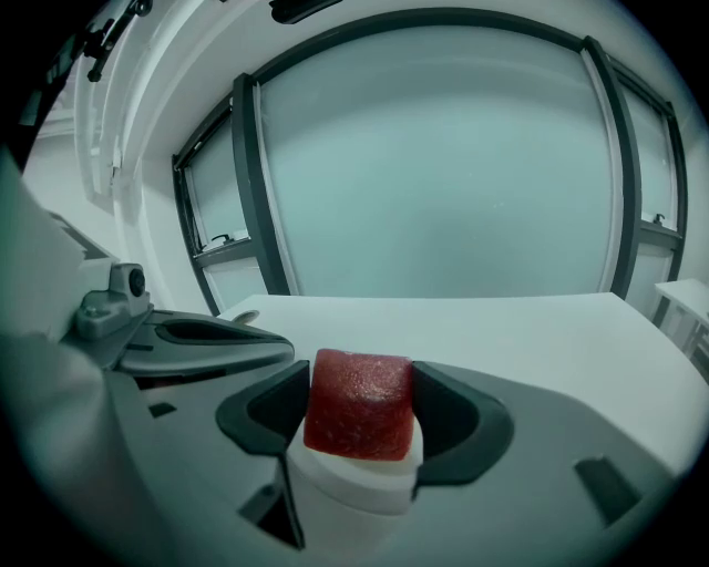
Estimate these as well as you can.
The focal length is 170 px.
> Range to the point at 261,173?
1) 109.8 in
2) 40.8 in
3) 66.9 in
4) 24.9 in
4
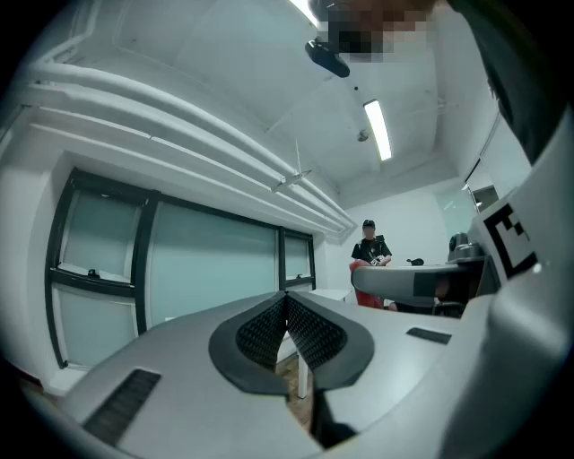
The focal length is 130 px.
> Range to the point at 293,122?
1) 74.7 in
2) 38.6 in
1
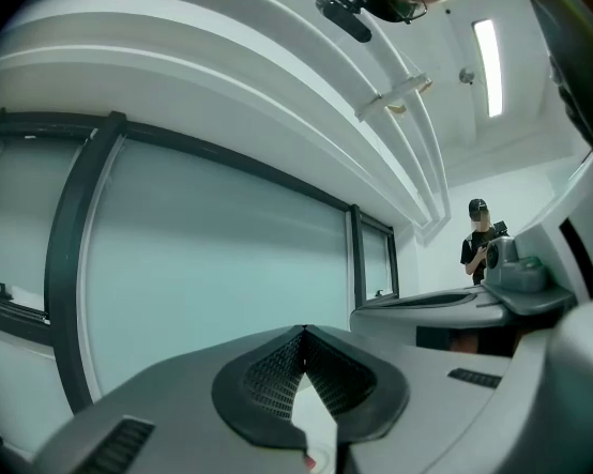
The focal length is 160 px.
> Range to the point at 194,345?
1) 21.2 in
2) 5.4 in
3) 41.9 in
4) 10.7 in
1
